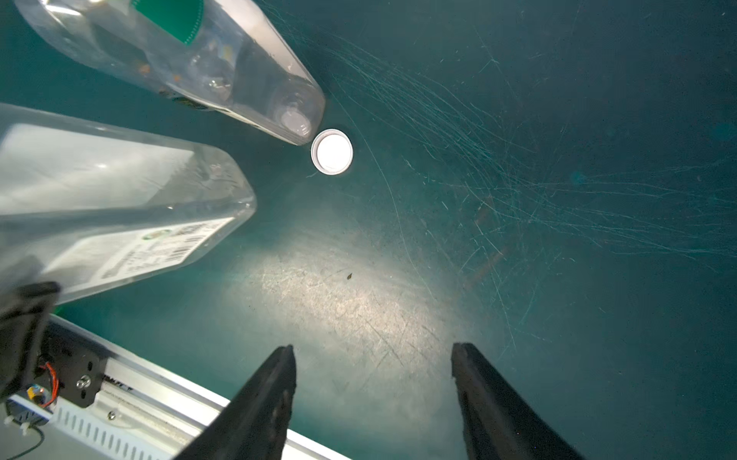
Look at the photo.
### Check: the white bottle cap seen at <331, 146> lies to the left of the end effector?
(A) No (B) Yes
B

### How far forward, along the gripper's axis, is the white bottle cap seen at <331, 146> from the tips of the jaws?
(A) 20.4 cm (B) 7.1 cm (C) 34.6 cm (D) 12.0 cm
A

